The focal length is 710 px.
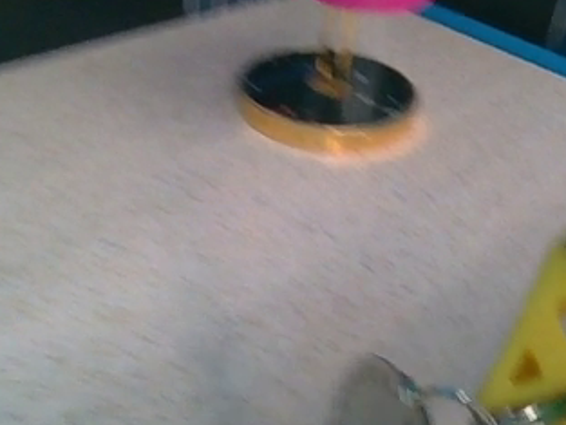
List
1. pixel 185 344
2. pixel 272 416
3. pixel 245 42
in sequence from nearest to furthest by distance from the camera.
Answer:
pixel 272 416
pixel 185 344
pixel 245 42

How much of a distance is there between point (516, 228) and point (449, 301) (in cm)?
10.1

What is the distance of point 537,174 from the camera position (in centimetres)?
55.5

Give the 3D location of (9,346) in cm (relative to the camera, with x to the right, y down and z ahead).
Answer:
(-14.3, 7.1, 39.0)

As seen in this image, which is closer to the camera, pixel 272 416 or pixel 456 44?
pixel 272 416

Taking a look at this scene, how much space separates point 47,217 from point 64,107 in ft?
0.482

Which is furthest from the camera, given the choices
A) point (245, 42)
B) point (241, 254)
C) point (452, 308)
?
point (245, 42)

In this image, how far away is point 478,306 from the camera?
42.7cm

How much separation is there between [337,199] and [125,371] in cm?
20.3

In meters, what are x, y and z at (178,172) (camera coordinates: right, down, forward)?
(-0.075, -0.028, 0.529)

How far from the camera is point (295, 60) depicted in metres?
0.646

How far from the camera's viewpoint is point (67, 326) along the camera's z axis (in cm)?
40.2

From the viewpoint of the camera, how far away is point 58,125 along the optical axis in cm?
57.3

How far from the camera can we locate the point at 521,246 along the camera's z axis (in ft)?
1.563

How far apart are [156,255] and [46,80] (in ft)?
0.842

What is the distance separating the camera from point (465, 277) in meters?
0.449

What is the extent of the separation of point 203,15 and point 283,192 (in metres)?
0.332

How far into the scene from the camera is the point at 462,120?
0.622m

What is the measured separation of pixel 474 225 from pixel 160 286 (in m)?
0.223

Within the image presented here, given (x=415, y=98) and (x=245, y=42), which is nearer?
(x=415, y=98)

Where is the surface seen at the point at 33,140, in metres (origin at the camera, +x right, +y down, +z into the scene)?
(-0.183, -0.053, 0.554)

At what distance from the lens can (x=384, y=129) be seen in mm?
565

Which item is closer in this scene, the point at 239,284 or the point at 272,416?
the point at 272,416
